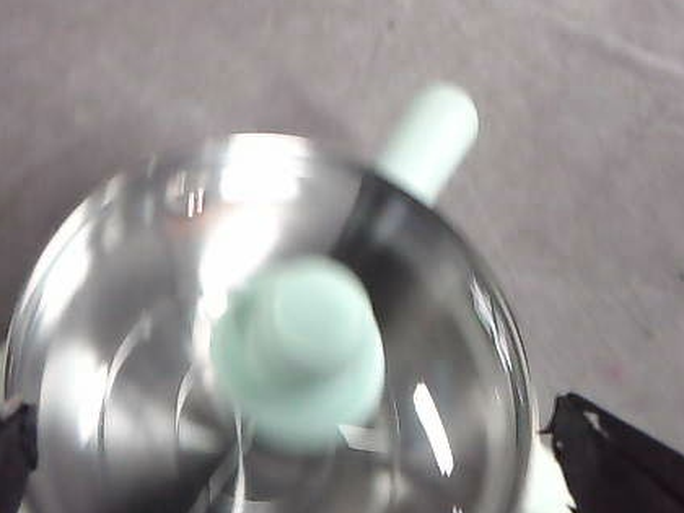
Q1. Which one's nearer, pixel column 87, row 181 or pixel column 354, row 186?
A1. Pixel column 354, row 186.

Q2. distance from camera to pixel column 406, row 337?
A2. 25.0cm.

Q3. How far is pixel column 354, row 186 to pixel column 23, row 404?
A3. 15.6cm.

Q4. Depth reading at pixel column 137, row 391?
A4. 21.8cm.

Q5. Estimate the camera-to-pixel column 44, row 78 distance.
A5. 40.7cm.

